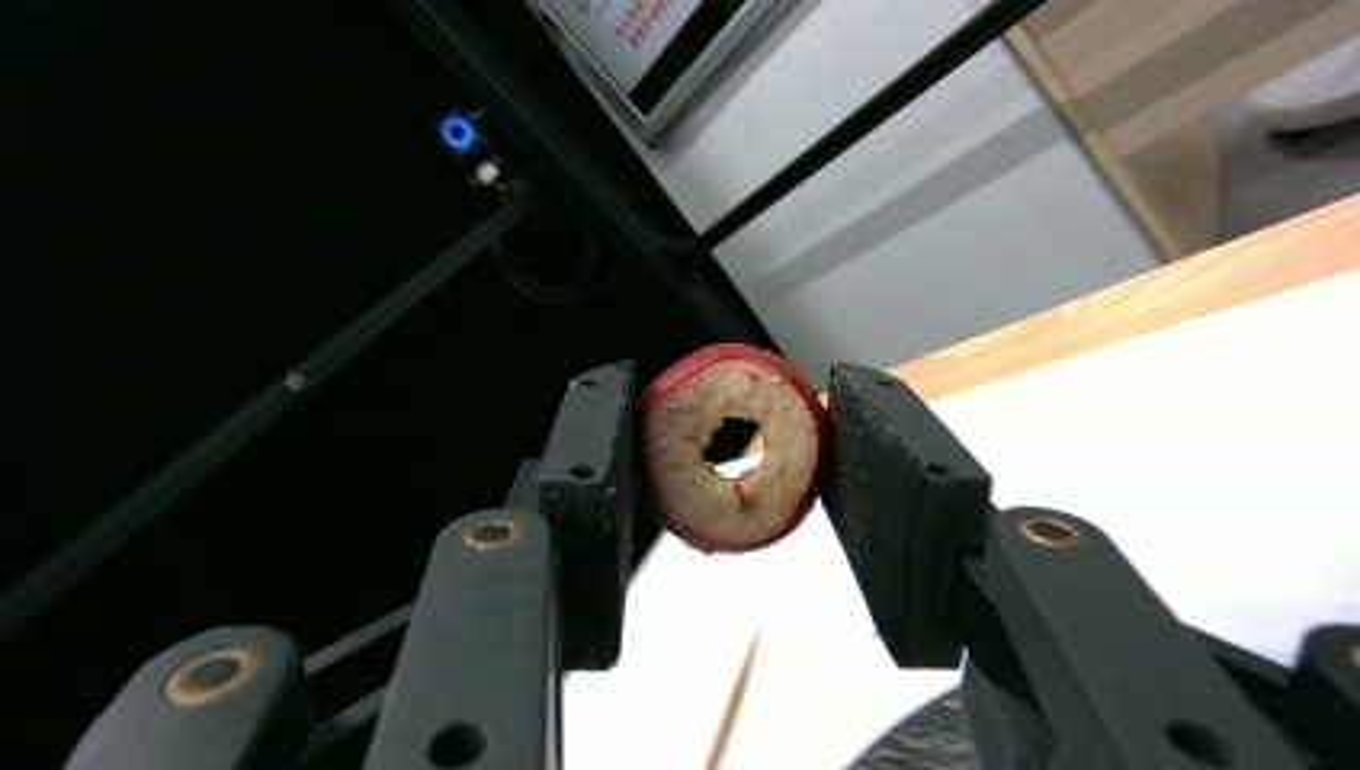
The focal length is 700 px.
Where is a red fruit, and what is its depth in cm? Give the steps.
Location: (729, 514)
Endpoints: (732, 344), (732, 550)
Apparent span = 550 − 344 = 206 px
Actual span ≈ 3.1 cm
Distance from the camera = focal length × actual span ÷ apparent span = 700 × 3.1 ÷ 206 = 10.5 cm
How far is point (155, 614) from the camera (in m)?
0.97
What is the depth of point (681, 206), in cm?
178.9
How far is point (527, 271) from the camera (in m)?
1.51
